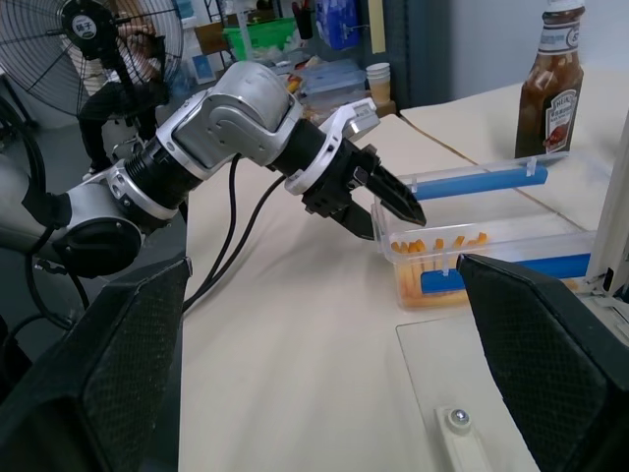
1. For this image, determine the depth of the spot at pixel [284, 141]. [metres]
~0.296 m
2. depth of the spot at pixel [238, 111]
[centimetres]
~28.3 cm
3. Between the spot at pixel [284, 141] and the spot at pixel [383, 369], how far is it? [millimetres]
~186 mm
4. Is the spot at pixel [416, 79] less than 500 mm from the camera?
nope
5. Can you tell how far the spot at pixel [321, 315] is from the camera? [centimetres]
~34.5 cm
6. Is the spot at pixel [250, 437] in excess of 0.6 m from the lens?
nope
